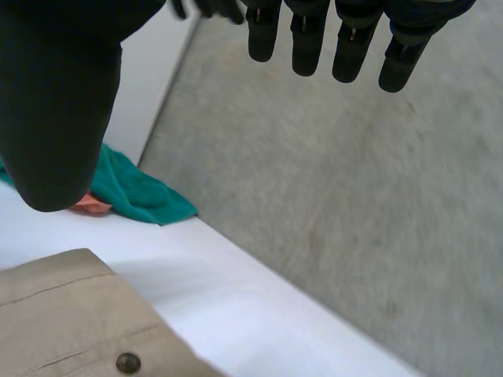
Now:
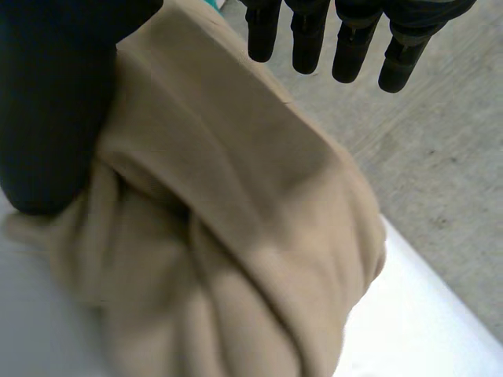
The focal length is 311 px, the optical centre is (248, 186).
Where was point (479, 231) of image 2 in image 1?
[430, 308]
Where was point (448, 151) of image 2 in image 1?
[370, 235]
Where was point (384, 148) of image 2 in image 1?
[315, 247]
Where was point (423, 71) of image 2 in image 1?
[320, 168]
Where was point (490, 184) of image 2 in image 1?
[418, 257]
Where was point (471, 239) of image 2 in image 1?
[427, 319]
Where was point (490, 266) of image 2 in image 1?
[458, 344]
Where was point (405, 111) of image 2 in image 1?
[319, 207]
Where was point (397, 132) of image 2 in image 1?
[319, 228]
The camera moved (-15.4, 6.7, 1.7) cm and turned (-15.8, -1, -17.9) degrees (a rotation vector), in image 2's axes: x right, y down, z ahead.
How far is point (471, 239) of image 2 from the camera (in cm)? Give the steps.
Same point in image 1: (427, 319)
Lens distortion: small
Corrected for the turn = (427, 319) rotated by (15.8, 1, 17.9) degrees = (384, 272)
Parallax in x = 384 - 471 = -87 px
Pixels from centre = 384 - 248 = 136 px
Depth = (focal length * move right - pixels from centre * move ahead) / parallax = (311 * (-15.4) - 136 * 1.7) / (-87) = (-4789.4 - 231.2) / (-87) = -5020.6 / (-87) = 57.7 cm
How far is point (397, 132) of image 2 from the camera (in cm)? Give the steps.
Same point in image 1: (319, 228)
Lens distortion: small
Corrected for the turn = (319, 228) rotated by (15.8, 1, 17.9) degrees = (321, 164)
Parallax in x = 321 - 397 = -76 px
Pixels from centre = 321 - 248 = 73 px
Depth = (focal length * move right - pixels from centre * move ahead) / parallax = (311 * (-15.4) - 73 * 1.7) / (-76) = (-4789.4 - 124.1) / (-76) = -4913.5 / (-76) = 64.7 cm
